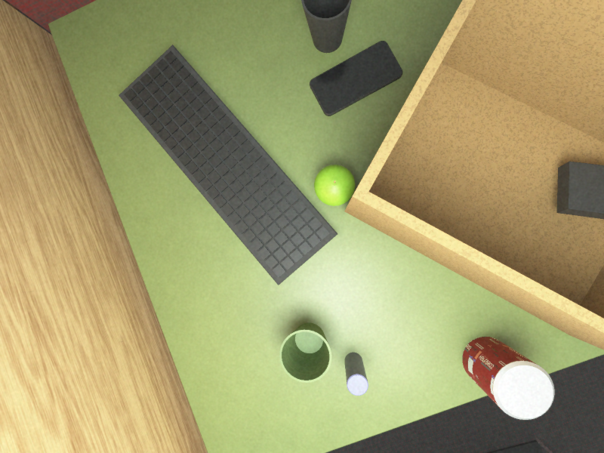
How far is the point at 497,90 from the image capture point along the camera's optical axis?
53.2 centimetres

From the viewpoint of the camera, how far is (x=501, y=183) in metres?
0.529

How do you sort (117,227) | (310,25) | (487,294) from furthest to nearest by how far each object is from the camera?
(117,227) → (487,294) → (310,25)

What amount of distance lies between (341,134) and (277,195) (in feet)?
0.490

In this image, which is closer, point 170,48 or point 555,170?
point 555,170

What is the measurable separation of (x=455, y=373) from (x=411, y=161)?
0.347 metres

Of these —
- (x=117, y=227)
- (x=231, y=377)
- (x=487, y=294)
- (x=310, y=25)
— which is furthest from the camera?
(x=117, y=227)

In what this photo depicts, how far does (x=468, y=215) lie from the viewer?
532 millimetres

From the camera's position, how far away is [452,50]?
0.502 metres

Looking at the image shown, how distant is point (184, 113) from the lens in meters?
0.564

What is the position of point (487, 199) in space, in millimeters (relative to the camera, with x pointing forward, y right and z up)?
(530, 296, 43)

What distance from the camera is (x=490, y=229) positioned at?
0.528 m

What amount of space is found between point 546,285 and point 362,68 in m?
0.453

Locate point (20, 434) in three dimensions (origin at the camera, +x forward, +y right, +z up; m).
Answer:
(0.332, -0.282, -0.208)

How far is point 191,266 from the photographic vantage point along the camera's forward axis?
57.4 cm

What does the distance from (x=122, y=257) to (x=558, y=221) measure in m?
0.731

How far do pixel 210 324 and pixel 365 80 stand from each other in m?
0.486

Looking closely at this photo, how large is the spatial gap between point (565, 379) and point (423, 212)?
54.66 inches

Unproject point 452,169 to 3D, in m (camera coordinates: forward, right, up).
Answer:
(0.536, 0.243, 0.092)

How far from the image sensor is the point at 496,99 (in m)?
0.532

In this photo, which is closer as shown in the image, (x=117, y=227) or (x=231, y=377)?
(x=231, y=377)

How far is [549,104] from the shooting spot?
0.501 m
